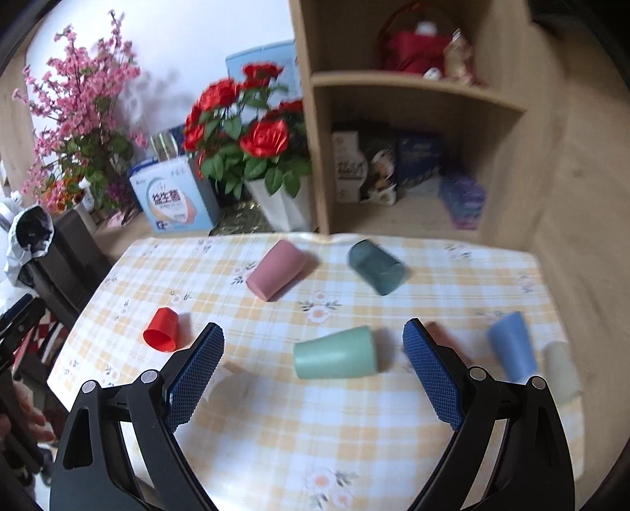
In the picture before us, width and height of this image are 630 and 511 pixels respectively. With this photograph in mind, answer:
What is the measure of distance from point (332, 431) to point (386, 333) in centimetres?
17.7

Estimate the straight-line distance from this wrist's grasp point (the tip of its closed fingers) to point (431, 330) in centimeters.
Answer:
23.8

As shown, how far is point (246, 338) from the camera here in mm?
390

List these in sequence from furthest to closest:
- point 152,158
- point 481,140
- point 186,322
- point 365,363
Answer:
point 152,158 → point 481,140 → point 186,322 → point 365,363

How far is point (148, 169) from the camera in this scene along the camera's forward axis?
23.91 inches

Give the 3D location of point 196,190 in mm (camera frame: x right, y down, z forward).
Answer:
(-324, -203, 616)

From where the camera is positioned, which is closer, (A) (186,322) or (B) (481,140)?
(A) (186,322)

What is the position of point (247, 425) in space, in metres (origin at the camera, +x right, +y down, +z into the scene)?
(-0.089, 0.231, 0.277)

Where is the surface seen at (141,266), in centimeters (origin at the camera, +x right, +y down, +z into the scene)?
(-49.0, 1.5, 58.1)

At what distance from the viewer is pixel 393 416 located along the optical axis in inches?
10.51

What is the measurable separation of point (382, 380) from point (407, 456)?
0.402 feet

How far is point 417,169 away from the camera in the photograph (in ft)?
2.155

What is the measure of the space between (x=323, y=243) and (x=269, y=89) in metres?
0.349

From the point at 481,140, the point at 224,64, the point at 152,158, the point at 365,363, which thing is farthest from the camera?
the point at 152,158

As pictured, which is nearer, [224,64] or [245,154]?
[245,154]

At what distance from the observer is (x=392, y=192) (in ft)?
2.163

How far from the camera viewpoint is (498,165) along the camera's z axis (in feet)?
1.323

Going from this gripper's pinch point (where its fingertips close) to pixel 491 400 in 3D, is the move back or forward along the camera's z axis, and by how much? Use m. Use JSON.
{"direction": "back", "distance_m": 0.076}

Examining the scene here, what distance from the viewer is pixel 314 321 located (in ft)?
1.316

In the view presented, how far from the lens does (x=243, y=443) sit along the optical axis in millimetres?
257

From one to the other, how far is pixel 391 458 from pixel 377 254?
328 millimetres

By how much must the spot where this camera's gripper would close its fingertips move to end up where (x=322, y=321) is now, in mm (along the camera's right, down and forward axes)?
(18, 64, 272)

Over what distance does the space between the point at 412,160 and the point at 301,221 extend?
39.6 centimetres

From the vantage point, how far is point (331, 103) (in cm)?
61.7

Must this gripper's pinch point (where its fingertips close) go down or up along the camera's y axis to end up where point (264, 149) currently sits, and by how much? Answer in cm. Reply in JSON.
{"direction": "up", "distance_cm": 21.6}

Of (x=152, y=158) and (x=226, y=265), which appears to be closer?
(x=226, y=265)

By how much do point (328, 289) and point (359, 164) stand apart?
0.372m
